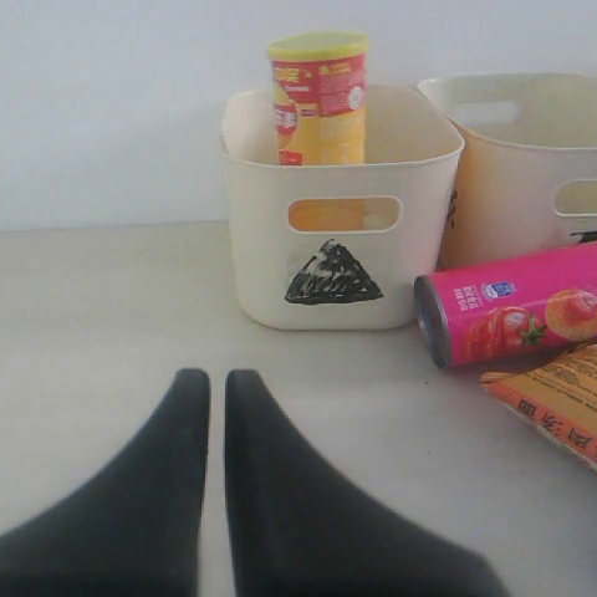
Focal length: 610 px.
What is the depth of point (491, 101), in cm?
63.2
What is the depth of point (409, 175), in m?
0.408
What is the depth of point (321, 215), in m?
0.440
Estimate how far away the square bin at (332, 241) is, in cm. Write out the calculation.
Actual size ≈ 15.8 cm
Edges: (230, 213), (448, 204)
Size in pixels = √((448 - 230)² + (213 - 204)²) = 218 px
Depth = focal length · actual size / size in pixels = 610 · 15.8 / 218 = 44.2 cm
